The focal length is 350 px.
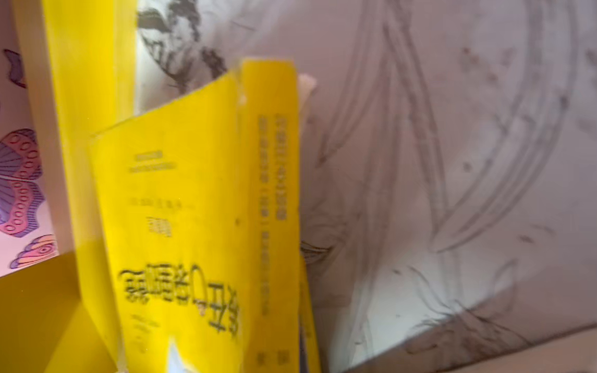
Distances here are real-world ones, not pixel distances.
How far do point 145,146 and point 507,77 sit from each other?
0.354ft

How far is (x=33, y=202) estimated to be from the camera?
541 millimetres

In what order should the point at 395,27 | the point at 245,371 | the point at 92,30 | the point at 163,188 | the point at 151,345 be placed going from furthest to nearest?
the point at 92,30 → the point at 151,345 → the point at 163,188 → the point at 395,27 → the point at 245,371

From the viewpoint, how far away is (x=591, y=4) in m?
0.072

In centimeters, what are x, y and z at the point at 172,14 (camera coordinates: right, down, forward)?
(-5.8, -7.2, 16.2)

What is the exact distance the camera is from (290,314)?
0.074m

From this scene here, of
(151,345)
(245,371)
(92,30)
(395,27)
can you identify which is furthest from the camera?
(92,30)

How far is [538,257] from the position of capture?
86mm

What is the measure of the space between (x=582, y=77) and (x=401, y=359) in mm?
90

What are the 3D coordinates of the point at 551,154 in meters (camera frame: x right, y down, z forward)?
(0.053, -0.006, 0.080)

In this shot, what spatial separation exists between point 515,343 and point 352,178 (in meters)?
0.061

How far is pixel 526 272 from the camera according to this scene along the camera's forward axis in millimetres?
88

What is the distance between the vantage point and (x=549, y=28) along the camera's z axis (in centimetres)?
7.6

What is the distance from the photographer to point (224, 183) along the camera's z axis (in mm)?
93

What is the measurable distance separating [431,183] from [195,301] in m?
0.080

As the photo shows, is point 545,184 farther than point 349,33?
No

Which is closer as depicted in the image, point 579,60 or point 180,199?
point 579,60

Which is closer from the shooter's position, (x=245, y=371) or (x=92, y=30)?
(x=245, y=371)

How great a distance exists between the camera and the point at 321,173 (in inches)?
4.91

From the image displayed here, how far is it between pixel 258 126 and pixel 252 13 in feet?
0.246

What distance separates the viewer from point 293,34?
0.119 meters

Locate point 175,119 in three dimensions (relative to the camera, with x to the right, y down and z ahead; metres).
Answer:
(-0.038, -0.019, 0.107)

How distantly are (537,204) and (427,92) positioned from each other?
3.5cm
